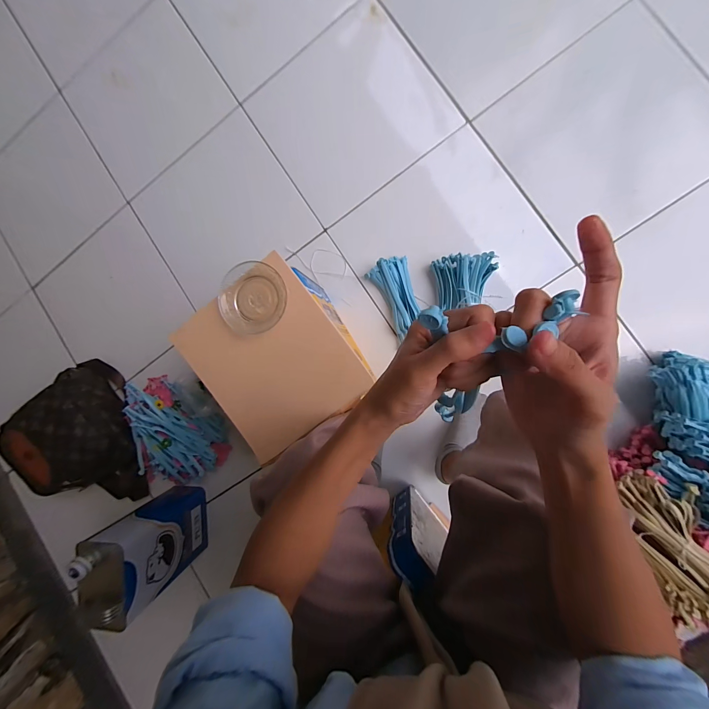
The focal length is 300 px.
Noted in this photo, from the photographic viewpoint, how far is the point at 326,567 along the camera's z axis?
309 mm

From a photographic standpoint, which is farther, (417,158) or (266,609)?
(417,158)

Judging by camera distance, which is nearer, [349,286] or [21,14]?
[349,286]

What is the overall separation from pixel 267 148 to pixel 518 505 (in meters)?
0.887

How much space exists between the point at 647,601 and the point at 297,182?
87.4 cm

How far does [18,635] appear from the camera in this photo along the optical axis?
71.3 centimetres

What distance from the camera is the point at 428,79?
26.99 inches

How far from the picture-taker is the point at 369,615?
14.61 inches

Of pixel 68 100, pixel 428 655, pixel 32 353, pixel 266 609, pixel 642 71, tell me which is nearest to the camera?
pixel 266 609

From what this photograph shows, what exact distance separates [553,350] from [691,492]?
0.535 meters

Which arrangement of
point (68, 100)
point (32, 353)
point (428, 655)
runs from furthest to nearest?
point (32, 353)
point (68, 100)
point (428, 655)

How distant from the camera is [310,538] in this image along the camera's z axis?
10.28 inches

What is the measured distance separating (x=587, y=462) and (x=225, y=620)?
0.273 metres

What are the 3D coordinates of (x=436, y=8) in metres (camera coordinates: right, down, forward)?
(0.186, -0.782, 0.680)

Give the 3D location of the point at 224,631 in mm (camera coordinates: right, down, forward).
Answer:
(-90, 192, 209)

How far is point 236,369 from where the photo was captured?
1.668ft

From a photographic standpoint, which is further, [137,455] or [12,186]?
[12,186]

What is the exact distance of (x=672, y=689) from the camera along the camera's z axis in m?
0.193

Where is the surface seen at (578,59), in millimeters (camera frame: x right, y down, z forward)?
(474, -623, 637)

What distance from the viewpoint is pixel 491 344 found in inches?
6.80

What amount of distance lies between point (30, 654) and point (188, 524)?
0.487 metres

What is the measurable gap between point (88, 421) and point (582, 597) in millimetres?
916

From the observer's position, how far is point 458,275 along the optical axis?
2.102ft
